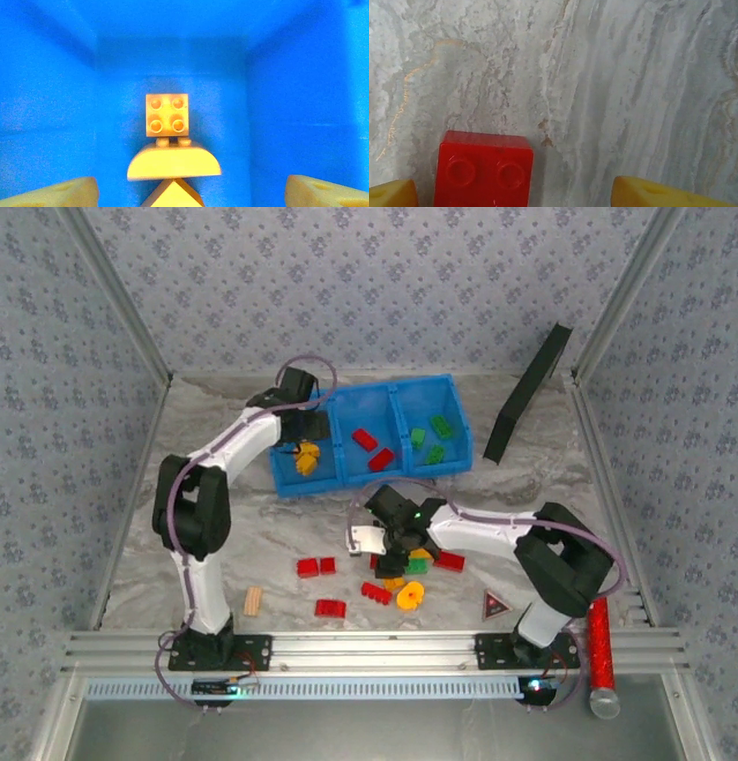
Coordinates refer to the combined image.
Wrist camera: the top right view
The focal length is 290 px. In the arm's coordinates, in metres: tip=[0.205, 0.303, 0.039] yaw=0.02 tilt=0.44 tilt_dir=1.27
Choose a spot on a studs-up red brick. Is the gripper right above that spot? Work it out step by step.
Studs-up red brick: pixel (482, 193)
Spot straight below the gripper: (514, 190)
Error right in the image ≈ -0.010 m
Error up in the image ≈ -0.002 m
Image right, in the arm's axes = (cos(yaw), sin(yaw)) = (cos(0.02), sin(0.02)) = (1.000, 0.020)
Image up, in the arm's axes = (-sin(yaw), cos(yaw)) = (-0.020, 1.000)
Move = error right * image right + error up * image up = -0.010 * (1.000, 0.020) + (-0.002) * (-0.020, 1.000) = (-0.010, -0.002) m
Goal = tip + move = (0.205, 0.303) + (-0.010, -0.002) = (0.195, 0.301) m
Distance to move = sqrt((-0.010)^2 + (-0.002)^2) = 0.010 m
Lined up (within 0.02 m)? 0.010 < 0.02, so yes
